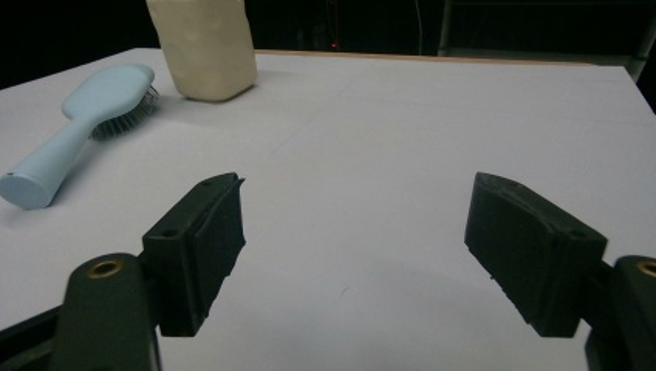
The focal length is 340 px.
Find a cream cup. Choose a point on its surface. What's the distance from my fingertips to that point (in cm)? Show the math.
Where the fingertips would meet: at (354, 205), depth ≈ 11.2 cm
Cream cup: at (205, 47), depth ≈ 34.1 cm
Ahead = object depth - fingertip depth = 34.1 - 11.2 = 22.9 cm
Right of the fingertips ≈ -13.4 cm
Down from the fingertips ≈ -14.8 cm
Straight-line distance = sqrt(ahead^2 + right^2 + down^2) = sqrt(22.9^2 + (-13.4)^2 + (-14.8)^2) = 30.4 cm
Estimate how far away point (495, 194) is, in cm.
8.6
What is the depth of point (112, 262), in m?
0.07
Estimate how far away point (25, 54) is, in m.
0.99
